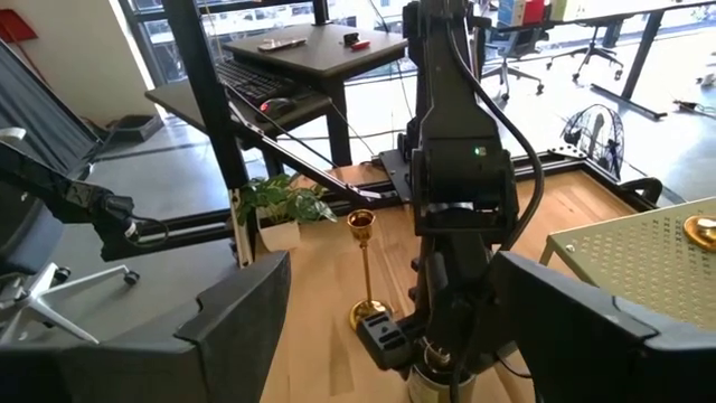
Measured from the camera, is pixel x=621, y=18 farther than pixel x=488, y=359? yes
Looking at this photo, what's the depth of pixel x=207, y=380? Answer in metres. 0.060 m
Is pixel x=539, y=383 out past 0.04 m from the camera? yes
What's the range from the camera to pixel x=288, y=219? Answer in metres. 0.639 m
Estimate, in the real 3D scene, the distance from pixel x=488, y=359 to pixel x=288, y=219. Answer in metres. 0.432 m
